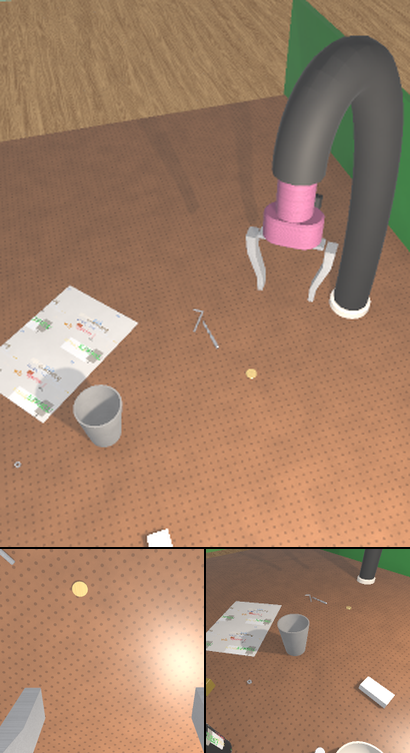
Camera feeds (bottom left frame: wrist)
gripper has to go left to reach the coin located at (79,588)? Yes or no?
yes
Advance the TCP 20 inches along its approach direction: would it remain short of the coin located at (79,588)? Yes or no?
no
